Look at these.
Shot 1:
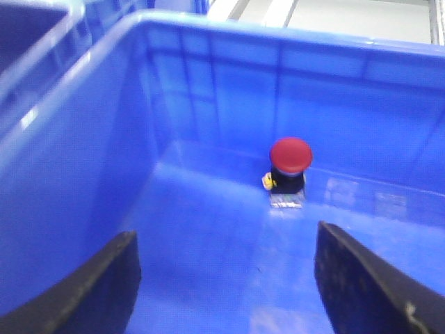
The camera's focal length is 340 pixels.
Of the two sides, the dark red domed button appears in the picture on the right.
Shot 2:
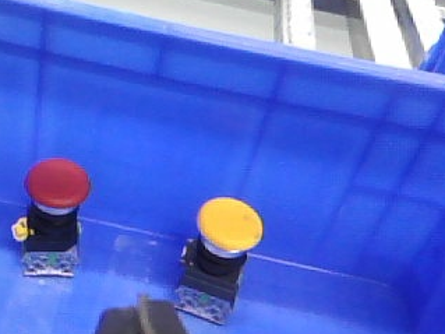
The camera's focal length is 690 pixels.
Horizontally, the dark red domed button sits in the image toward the left.
